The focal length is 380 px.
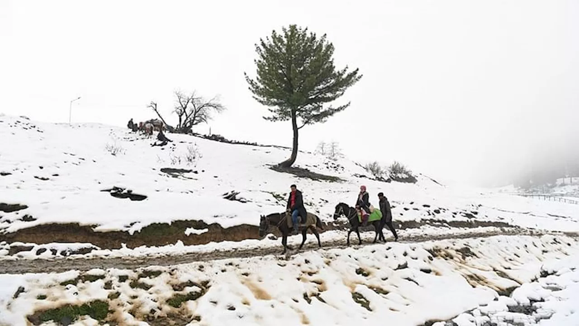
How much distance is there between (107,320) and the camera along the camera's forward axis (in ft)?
24.3

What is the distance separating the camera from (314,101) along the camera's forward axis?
94.7 feet

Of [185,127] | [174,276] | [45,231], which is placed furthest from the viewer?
[185,127]

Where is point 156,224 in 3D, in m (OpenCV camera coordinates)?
(-4.81, 2.23, 13.73)

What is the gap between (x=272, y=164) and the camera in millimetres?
30234

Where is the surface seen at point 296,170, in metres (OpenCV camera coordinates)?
(0.58, 0.61, 29.41)

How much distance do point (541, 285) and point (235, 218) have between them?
11.1 meters

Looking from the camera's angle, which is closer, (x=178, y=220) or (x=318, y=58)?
(x=178, y=220)

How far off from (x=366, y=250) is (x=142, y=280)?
728cm

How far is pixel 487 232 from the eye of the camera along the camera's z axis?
21.1 meters

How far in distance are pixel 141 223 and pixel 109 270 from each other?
15.3 ft

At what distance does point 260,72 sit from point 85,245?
19.6 metres

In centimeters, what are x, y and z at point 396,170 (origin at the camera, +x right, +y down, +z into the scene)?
(1389, 97, 4931)

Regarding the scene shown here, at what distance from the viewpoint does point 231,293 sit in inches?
350

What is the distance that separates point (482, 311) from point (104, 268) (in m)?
9.73

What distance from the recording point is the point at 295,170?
96.0 ft

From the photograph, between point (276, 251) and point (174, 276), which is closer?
point (174, 276)

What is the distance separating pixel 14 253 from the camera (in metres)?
10.9

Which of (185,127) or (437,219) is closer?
(437,219)

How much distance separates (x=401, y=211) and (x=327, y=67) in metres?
12.2

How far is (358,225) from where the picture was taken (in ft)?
50.0

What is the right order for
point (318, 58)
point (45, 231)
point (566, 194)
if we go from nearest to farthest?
1. point (45, 231)
2. point (318, 58)
3. point (566, 194)

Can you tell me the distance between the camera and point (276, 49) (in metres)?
29.1
